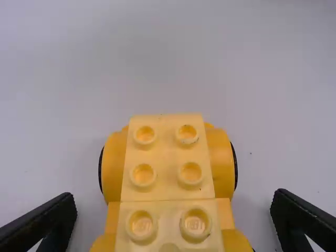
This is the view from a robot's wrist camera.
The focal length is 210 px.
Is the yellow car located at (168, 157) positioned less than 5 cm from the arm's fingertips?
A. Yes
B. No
A
